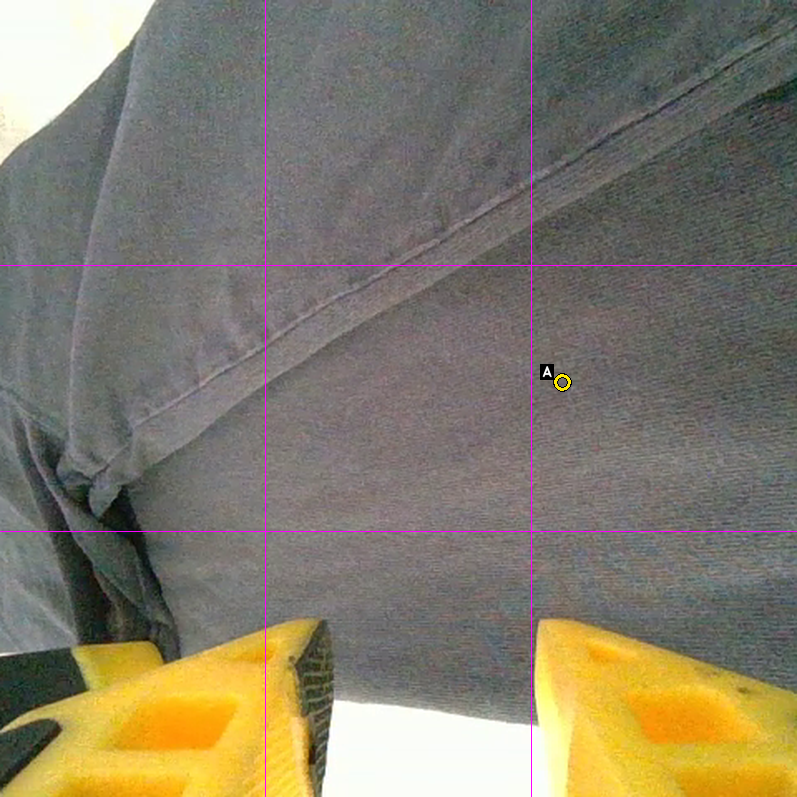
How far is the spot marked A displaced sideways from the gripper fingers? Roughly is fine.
Right by 0.03 m
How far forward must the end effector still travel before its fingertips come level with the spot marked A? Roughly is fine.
Roughly 0.07 m
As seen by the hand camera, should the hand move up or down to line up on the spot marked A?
Up
